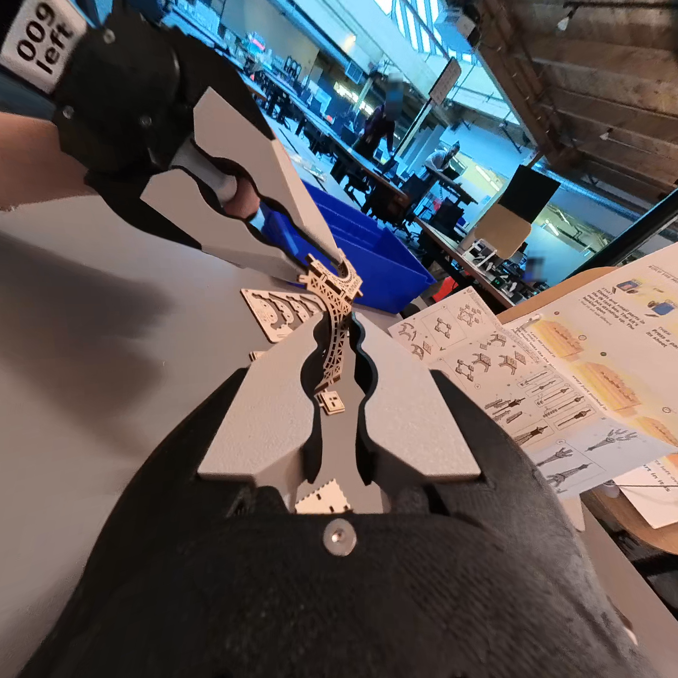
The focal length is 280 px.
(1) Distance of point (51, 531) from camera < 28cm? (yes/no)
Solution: yes
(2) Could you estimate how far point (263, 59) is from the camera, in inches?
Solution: The camera is 195.5in from point (263, 59).
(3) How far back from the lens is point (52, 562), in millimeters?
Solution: About 133mm.
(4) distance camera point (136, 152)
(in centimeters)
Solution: Roughly 14.0cm.
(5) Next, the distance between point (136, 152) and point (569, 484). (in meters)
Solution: The distance is about 0.429m.
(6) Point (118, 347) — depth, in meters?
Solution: Somewhere near 0.220m.
